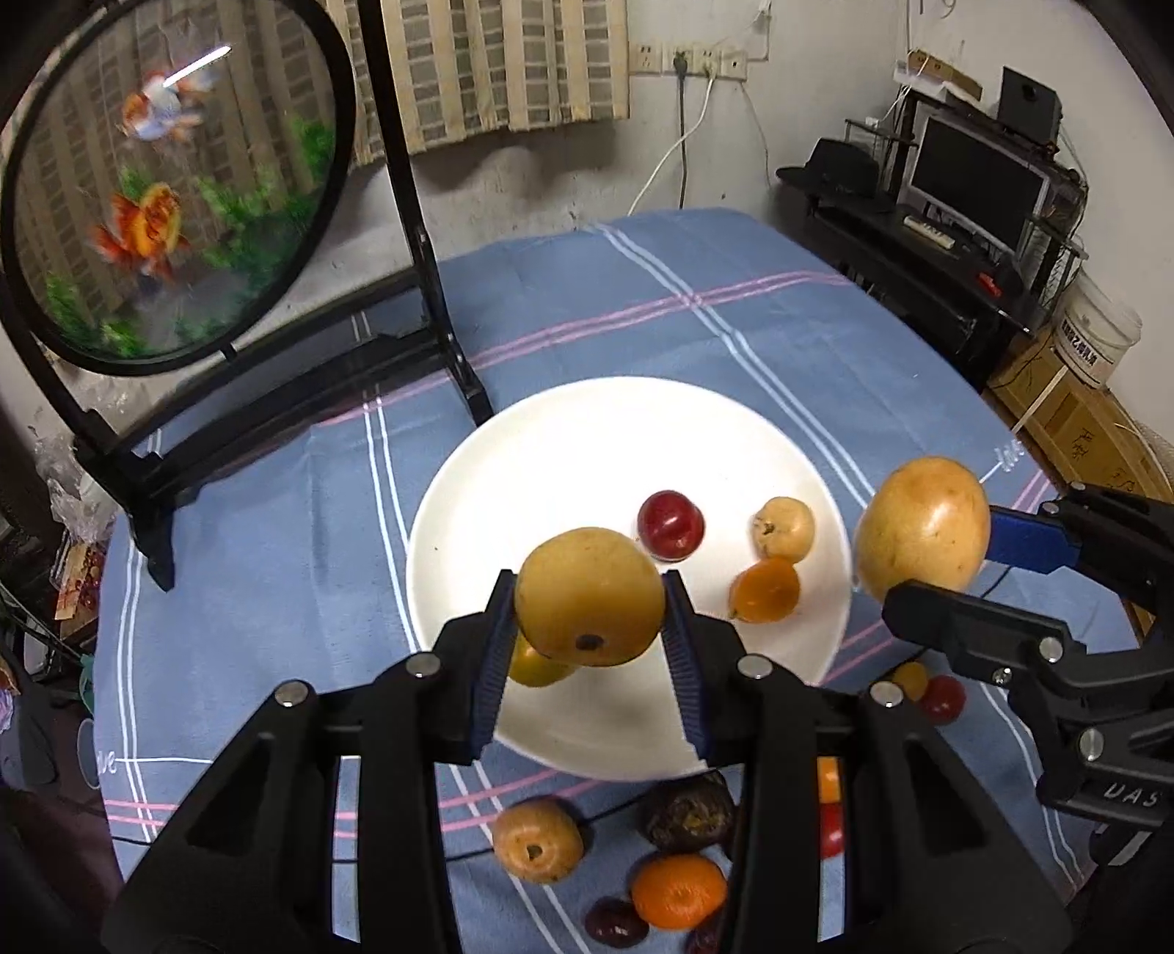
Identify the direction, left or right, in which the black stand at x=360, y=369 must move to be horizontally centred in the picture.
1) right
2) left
1)
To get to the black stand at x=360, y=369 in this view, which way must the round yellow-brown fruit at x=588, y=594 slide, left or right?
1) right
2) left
2)
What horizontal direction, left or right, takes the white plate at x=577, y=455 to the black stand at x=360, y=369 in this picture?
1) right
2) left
2)
